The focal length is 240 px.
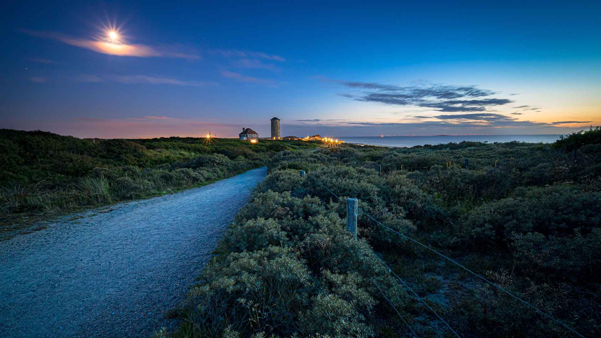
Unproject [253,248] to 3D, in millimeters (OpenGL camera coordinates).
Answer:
(-921, -1555, -4648)

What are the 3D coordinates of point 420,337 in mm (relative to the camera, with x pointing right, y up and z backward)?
(1600, -2248, -3156)

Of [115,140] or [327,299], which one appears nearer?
[327,299]

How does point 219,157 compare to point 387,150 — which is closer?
point 219,157

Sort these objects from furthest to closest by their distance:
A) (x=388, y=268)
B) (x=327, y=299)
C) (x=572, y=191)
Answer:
(x=572, y=191) > (x=388, y=268) > (x=327, y=299)

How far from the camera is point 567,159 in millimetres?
12195

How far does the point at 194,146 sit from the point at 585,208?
40571 mm

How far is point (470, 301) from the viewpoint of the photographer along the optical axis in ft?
11.7

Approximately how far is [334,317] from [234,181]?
14.0 meters

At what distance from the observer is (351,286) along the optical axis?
3.11 metres

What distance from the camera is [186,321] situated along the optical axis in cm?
312

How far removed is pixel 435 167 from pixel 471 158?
919 cm

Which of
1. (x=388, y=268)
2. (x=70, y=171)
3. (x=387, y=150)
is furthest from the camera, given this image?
(x=387, y=150)

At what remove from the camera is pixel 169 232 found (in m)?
6.61

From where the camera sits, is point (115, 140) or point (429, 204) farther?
point (115, 140)

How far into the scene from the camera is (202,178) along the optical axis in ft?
50.6

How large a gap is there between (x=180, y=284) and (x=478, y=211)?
677cm

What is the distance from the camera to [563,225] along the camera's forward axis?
434cm

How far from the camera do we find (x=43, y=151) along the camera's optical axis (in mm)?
16438

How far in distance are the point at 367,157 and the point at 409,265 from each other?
1794 centimetres

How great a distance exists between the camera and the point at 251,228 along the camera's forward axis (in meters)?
4.90

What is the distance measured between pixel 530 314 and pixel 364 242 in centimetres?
226

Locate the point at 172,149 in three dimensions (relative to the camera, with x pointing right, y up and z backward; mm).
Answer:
(-18624, 2895, -34406)
